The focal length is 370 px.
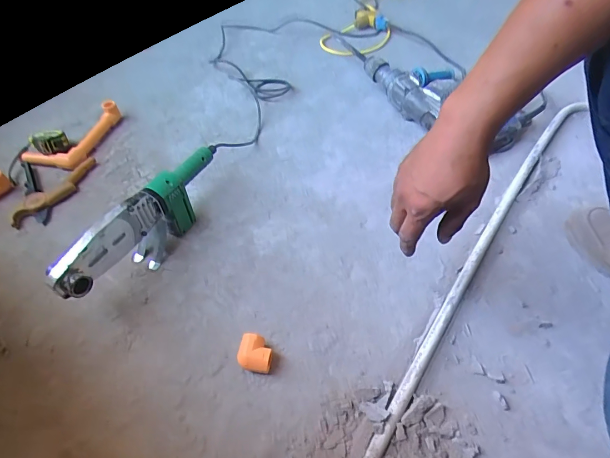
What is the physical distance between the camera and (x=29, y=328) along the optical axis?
613 millimetres

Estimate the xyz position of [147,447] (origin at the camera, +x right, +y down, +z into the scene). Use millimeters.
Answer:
(-215, 298, 505)

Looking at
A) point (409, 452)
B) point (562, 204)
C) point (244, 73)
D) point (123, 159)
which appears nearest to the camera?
point (409, 452)

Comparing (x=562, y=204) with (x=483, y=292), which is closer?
(x=483, y=292)

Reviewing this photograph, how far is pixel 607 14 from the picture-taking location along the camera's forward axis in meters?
0.320

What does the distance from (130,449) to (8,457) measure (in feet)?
0.540

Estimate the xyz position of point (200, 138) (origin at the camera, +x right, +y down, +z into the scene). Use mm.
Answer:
(-264, -228, 934)

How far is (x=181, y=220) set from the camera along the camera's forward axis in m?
0.702

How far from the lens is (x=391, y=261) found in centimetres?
67.8

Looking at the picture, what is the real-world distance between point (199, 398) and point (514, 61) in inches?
22.12

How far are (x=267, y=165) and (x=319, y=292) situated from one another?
0.335m

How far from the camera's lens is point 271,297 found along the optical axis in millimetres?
639

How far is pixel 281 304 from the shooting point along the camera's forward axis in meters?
0.629

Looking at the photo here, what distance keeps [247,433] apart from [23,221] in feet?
2.054

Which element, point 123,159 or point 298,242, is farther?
point 123,159

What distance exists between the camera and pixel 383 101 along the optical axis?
103.5 cm

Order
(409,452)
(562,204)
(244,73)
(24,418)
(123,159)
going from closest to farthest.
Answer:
(409,452)
(24,418)
(562,204)
(123,159)
(244,73)

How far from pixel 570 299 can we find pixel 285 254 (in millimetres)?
501

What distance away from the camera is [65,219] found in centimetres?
75.5

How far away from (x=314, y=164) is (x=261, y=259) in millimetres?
283

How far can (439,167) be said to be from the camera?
14.84 inches

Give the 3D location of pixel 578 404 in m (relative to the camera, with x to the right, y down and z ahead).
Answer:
(0.392, 0.251, 0.531)

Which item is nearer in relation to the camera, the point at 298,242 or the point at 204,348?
the point at 204,348
